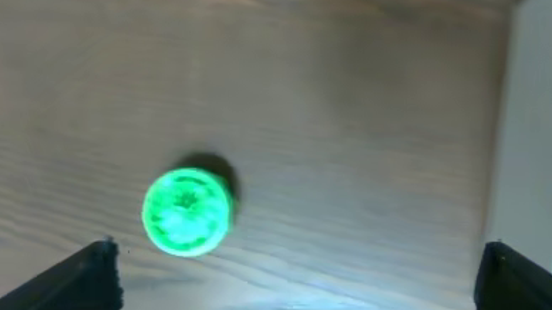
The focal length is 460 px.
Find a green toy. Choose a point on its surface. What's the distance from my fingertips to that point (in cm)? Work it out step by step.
Where the fingertips would meet: at (286, 267), depth ≈ 9.5 cm
Green toy: at (188, 205), depth ≈ 27.5 cm
Forward = object depth − fingertip depth = 27.5 − 9.5 = 18.0 cm
Right of the fingertips ≈ -6.0 cm
Down from the fingertips ≈ 2.6 cm
Distance = √(forward² + right² + down²) = √(18.0² + (-6.0)² + 2.6²) = 19.2 cm
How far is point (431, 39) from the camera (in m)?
0.296
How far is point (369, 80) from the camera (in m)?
0.297
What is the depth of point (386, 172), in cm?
28.9
